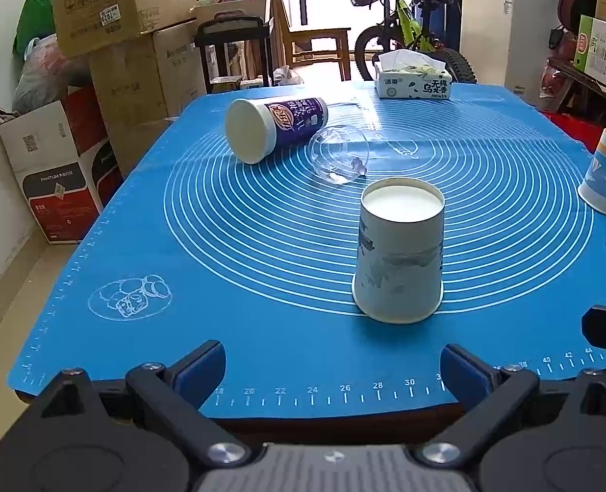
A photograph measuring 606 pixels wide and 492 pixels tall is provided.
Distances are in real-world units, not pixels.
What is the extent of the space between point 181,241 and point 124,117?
80.4 cm

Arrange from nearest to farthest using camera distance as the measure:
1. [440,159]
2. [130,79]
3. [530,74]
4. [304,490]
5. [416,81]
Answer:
[304,490] < [440,159] < [416,81] < [130,79] < [530,74]

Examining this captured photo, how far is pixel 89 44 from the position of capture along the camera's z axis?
0.71 meters

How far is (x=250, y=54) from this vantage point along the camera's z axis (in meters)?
1.50

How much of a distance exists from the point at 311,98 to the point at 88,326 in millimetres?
378

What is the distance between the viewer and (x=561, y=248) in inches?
10.82

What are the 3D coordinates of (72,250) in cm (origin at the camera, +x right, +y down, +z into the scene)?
(-84.7, 0.7, 115.5)

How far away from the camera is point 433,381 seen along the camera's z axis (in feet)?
0.66

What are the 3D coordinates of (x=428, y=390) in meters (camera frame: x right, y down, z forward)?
(0.073, 0.086, 0.196)

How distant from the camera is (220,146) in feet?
1.64

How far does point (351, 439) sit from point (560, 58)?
1.51m

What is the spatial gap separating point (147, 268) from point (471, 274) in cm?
27.7

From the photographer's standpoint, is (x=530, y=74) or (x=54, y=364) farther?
(x=530, y=74)

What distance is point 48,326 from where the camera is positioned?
26.7 centimetres

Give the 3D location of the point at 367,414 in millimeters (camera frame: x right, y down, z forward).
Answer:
(35, 96, 191)

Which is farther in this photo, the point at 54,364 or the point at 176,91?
the point at 176,91

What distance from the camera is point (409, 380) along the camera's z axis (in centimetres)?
20.4

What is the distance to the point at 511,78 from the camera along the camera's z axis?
1258 millimetres

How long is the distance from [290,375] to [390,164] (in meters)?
0.28

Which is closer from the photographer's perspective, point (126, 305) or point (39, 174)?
point (126, 305)

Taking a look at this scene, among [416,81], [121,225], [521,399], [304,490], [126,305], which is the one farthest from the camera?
[416,81]

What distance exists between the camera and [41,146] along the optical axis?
0.91 m

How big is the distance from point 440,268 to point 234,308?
0.15 m
